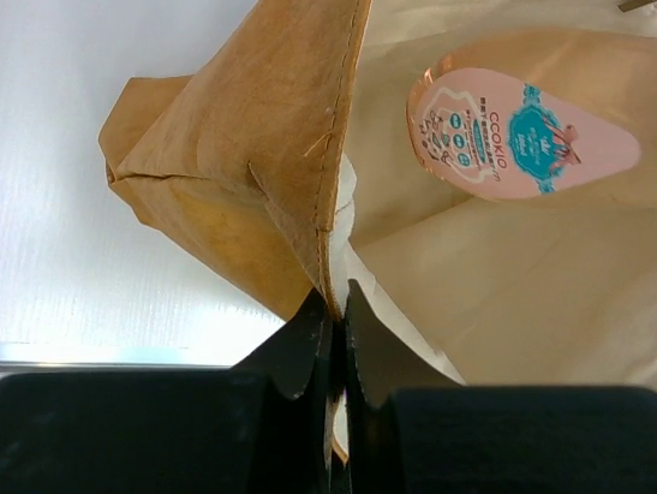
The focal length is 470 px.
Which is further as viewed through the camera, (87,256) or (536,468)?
(87,256)

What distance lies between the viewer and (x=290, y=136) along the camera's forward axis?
10.3cm

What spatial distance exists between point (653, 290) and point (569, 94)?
0.135m

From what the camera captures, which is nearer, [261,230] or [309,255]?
[309,255]

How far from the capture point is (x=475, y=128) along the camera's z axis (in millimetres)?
222

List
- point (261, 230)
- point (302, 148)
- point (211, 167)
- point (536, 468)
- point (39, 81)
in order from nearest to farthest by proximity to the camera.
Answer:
point (536, 468) < point (302, 148) < point (211, 167) < point (261, 230) < point (39, 81)

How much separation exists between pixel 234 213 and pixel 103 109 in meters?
0.229

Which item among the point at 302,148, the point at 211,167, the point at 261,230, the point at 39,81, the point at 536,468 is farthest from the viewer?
the point at 39,81

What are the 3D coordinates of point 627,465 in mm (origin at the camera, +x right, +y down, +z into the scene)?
(19, 14, 29)

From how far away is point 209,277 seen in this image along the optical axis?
37.9 cm

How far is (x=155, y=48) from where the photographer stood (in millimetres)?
336

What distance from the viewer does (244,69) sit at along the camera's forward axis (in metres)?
0.126

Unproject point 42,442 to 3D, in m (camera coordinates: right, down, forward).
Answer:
(-0.019, 0.013, 0.031)

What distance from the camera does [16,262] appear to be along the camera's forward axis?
1.045 feet

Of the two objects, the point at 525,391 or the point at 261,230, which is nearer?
the point at 525,391

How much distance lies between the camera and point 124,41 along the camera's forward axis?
326 millimetres

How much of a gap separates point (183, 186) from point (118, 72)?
210 mm

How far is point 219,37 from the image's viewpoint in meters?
0.354

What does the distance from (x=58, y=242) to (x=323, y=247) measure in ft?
0.968

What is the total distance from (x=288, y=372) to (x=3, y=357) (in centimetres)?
33.2

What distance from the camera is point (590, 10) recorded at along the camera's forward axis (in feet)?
0.761

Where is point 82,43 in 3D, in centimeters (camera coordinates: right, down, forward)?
(-16.8, -13.9, 31.5)

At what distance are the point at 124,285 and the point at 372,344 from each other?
1.000 feet
